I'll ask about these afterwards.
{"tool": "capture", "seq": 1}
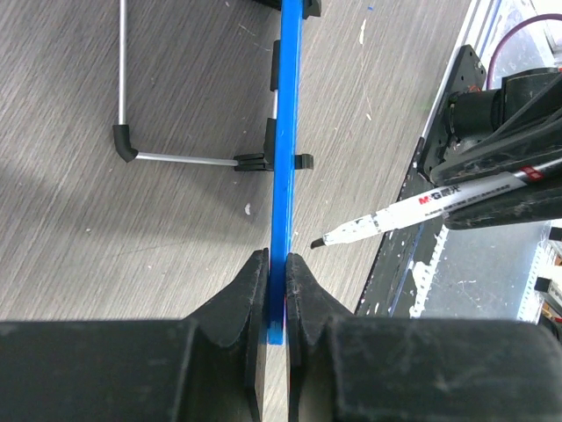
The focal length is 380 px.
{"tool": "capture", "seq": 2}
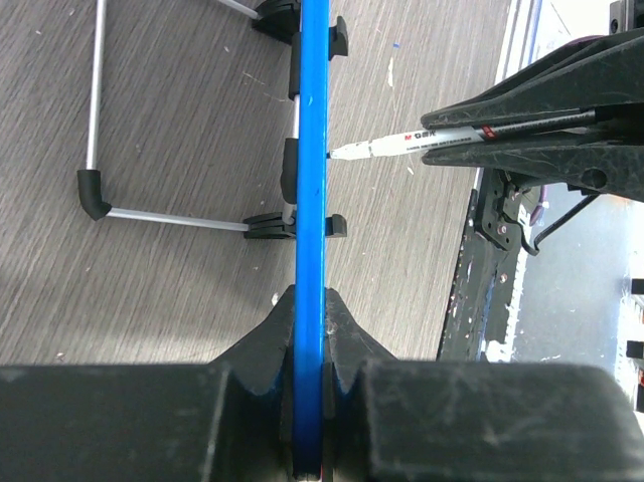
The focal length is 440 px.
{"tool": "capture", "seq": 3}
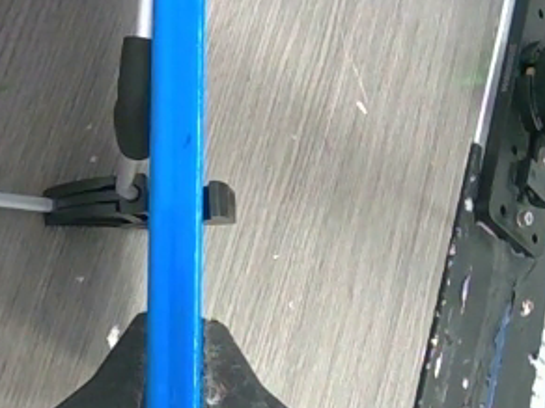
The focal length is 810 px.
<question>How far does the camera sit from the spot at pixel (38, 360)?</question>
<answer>It's 272 millimetres away.</answer>
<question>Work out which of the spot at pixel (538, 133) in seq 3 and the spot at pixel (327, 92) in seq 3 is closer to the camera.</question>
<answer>The spot at pixel (327, 92) in seq 3.</answer>
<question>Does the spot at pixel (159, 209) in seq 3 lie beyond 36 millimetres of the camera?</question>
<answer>yes</answer>
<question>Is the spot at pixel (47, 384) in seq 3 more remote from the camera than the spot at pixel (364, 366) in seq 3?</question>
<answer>no</answer>
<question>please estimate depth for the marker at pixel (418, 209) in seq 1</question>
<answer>It's 141 millimetres away.</answer>
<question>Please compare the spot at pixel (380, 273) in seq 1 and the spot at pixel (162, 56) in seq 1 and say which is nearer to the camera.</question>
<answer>The nearer one is the spot at pixel (162, 56) in seq 1.</answer>
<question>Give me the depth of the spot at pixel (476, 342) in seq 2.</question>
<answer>Its depth is about 454 millimetres.</answer>
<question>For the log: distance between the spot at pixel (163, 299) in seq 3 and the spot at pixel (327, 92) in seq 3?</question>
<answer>About 319 millimetres.</answer>
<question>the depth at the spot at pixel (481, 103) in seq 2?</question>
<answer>Approximately 185 millimetres.</answer>
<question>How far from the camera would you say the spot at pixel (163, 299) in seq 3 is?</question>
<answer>It's about 87 millimetres away.</answer>
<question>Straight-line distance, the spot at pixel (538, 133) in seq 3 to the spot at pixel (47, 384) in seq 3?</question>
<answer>Around 361 millimetres, point to point.</answer>
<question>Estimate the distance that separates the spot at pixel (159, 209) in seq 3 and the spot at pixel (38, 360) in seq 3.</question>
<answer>About 204 millimetres, straight-line.</answer>
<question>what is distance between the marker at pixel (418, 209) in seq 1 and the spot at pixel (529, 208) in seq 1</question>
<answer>Somewhere around 35 millimetres.</answer>
